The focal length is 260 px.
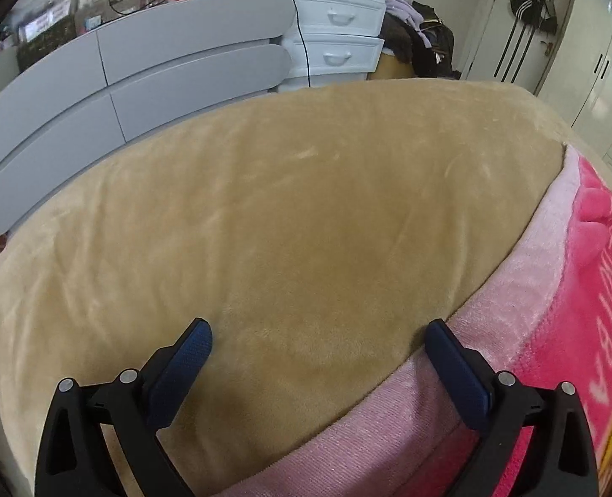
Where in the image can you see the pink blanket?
(562, 304)

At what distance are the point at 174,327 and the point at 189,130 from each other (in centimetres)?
15.8

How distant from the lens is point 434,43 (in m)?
1.119

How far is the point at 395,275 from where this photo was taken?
113 millimetres

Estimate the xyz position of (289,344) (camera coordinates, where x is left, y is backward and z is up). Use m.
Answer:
(0.006, -0.093, -0.036)

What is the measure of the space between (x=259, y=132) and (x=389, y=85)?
0.696ft

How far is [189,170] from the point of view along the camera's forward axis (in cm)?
14.9

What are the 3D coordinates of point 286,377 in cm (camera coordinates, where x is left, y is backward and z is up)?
(0.8, -8.6, -4.7)

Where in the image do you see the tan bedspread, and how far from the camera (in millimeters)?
(275, 203), 134 millimeters

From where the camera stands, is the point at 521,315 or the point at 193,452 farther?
the point at 521,315

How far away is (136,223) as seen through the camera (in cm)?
12.4

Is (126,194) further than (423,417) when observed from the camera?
Yes

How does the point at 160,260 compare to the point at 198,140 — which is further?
the point at 198,140

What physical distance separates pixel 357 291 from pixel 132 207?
137 millimetres

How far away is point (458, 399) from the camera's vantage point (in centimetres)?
6.6

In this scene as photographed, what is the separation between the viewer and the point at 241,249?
0.384ft

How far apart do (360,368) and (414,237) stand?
7.4cm

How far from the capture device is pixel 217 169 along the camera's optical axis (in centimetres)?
15.0

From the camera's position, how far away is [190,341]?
0.082m
